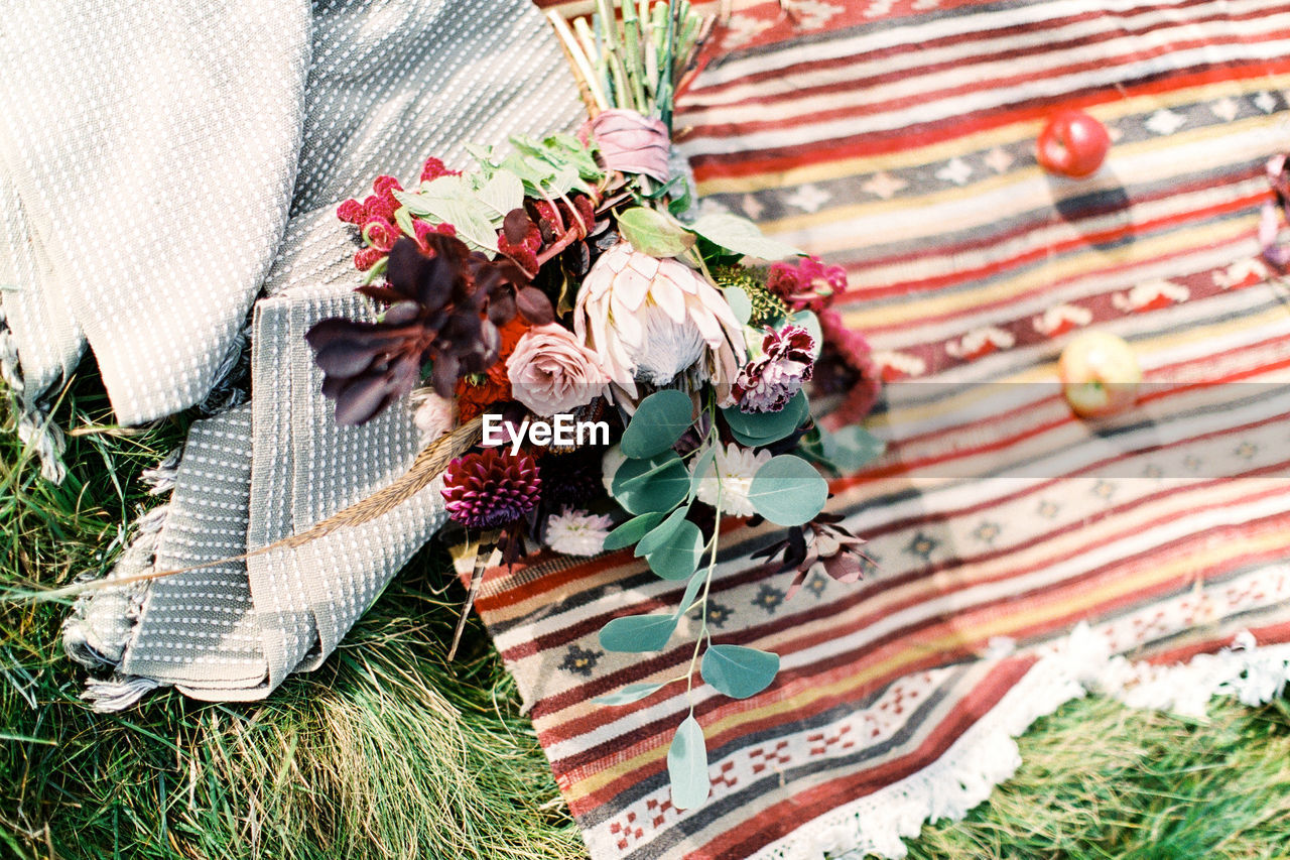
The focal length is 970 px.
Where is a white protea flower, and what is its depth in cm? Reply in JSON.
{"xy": [657, 322], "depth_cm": 64.1}
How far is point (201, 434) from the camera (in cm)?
78.6
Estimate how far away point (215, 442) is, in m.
0.787
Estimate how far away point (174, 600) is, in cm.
78.7
